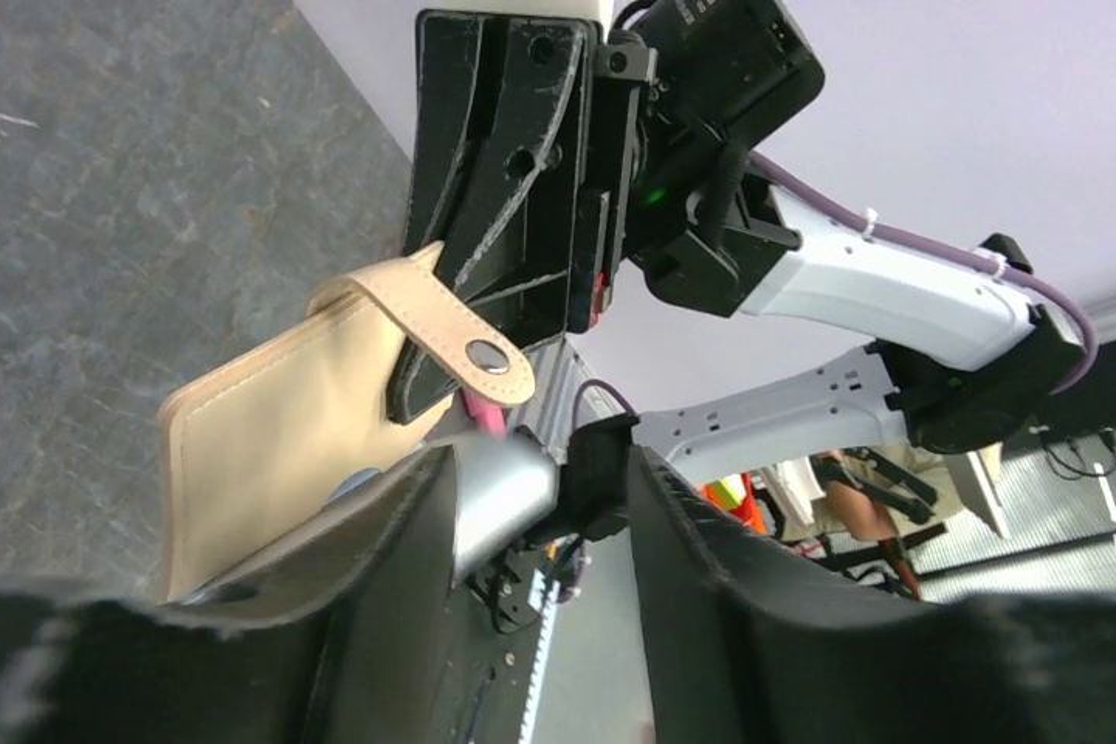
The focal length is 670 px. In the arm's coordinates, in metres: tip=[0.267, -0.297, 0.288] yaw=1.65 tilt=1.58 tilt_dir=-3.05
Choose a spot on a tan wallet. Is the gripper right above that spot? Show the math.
Tan wallet: at (276, 425)
Spot straight below the gripper: (15, 688)
Error right in the image ≈ -0.043 m, ignoring height (the point only appears right of the landing spot because of the viewpoint)
Error up in the image ≈ 0.000 m
Image right, in the arm's axes = (cos(yaw), sin(yaw)) = (cos(1.65), sin(1.65)) = (-0.079, 0.997)
Image up, in the arm's axes = (-sin(yaw), cos(yaw)) = (-0.997, -0.079)
Move = error right * image right + error up * image up = -0.043 * (-0.079, 0.997) + 0.000 * (-0.997, -0.079) = (0.003, -0.043) m
Goal = tip + move = (0.267, -0.297) + (0.003, -0.043) = (0.270, -0.340) m
Distance to move = sqrt(0.003^2 + (-0.043)^2) = 0.043 m
Lined up (within 0.02 m)? 0.043 >= 0.02, so no
